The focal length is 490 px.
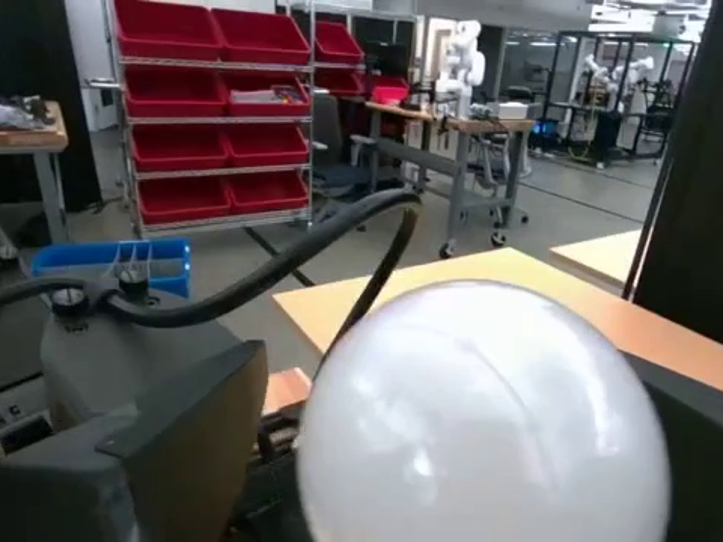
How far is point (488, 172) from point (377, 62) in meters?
1.51

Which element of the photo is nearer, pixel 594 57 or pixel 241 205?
pixel 241 205

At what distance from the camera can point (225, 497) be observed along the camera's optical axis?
0.281 ft

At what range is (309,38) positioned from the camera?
3.52m

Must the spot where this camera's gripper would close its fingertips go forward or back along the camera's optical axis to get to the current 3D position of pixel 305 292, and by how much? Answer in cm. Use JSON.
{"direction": "forward", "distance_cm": 98.0}

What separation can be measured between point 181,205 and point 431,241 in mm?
1819

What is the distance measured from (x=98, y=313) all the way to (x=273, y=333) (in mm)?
2407

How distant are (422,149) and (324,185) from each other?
0.81 meters

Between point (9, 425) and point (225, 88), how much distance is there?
3.30 meters

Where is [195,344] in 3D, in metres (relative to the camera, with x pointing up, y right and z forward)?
(-0.028, -0.063, 0.188)

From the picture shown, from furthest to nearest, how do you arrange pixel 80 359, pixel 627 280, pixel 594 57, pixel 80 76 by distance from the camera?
pixel 594 57, pixel 80 76, pixel 627 280, pixel 80 359

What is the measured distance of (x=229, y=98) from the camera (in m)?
3.20

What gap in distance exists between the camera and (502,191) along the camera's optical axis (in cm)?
420.4

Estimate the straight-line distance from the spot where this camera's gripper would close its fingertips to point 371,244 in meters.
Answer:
3.64

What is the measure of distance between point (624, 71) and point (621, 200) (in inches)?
79.79

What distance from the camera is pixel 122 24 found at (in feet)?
9.46

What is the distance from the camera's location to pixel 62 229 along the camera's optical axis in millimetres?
2111

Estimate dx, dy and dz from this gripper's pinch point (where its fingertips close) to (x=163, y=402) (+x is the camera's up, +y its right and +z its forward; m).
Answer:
(-0.001, -0.045, -0.034)

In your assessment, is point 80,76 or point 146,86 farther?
point 80,76

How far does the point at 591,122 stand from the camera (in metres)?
6.32

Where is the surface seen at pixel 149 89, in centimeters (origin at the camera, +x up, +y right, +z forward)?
(110.4, -128.5, 301.0)

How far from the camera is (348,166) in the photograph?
4.14m

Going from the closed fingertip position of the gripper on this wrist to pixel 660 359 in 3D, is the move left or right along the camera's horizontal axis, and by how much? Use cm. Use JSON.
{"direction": "right", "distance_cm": 55.1}

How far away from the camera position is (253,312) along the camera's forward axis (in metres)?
2.75

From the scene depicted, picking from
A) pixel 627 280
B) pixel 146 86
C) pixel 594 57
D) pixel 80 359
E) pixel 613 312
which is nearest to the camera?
pixel 80 359

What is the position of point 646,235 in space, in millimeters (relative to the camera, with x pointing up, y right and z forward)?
(87, 703, 1169)

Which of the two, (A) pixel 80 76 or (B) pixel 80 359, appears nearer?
(B) pixel 80 359
